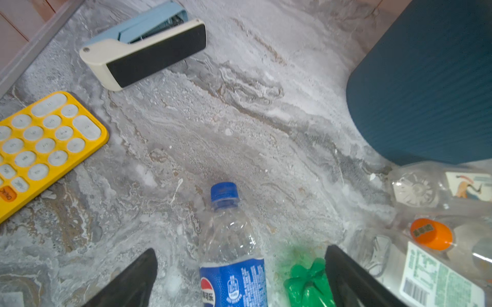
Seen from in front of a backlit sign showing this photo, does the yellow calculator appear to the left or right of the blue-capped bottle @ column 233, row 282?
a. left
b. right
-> a
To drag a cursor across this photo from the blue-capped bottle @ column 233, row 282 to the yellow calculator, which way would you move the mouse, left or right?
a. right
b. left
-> b
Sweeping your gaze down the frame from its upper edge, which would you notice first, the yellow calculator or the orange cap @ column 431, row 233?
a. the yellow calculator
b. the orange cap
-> a
